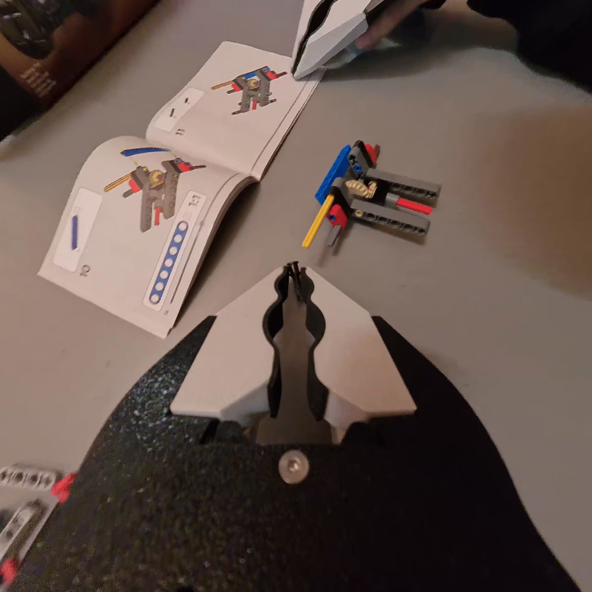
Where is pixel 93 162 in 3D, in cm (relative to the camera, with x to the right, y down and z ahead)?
(-13.6, -9.0, 16.7)

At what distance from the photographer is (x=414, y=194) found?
17.1 cm

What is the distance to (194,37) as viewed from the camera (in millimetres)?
241

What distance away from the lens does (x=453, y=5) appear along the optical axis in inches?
9.73

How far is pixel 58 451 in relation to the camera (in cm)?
13.6

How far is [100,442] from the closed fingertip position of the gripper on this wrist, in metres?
0.116

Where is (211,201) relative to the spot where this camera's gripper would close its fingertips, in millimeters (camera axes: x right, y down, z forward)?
(-53, -45, 3)

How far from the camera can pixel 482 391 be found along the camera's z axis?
0.140 meters

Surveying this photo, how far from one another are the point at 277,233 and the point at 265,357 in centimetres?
11.4

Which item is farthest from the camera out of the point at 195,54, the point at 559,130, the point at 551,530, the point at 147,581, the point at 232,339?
the point at 195,54

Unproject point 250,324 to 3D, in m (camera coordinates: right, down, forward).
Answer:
(-0.017, 0.011, 0.093)

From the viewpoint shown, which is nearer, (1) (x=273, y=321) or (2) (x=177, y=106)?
(1) (x=273, y=321)

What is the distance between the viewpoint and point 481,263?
16.3 cm

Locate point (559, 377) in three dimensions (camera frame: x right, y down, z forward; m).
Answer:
(0.149, 0.046, 0.141)

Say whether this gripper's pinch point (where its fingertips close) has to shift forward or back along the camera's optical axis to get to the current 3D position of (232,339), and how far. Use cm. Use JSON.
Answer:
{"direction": "back", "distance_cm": 6.7}

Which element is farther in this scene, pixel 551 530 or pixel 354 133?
pixel 354 133

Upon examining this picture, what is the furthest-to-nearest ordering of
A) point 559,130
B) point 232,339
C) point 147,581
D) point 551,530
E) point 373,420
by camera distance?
point 559,130
point 551,530
point 232,339
point 373,420
point 147,581

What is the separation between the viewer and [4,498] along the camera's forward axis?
0.426 feet

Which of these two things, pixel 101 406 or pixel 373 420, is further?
pixel 101 406

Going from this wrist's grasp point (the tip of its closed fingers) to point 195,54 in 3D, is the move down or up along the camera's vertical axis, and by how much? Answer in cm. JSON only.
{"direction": "up", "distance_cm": 21.3}

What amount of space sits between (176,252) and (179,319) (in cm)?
4.2

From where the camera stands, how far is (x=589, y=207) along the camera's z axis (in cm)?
17.4

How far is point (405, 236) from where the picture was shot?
171 millimetres

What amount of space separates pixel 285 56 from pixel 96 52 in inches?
6.80

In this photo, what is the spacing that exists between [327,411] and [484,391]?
120mm

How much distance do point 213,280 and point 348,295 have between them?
0.089 m

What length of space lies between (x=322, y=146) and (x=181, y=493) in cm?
22.1
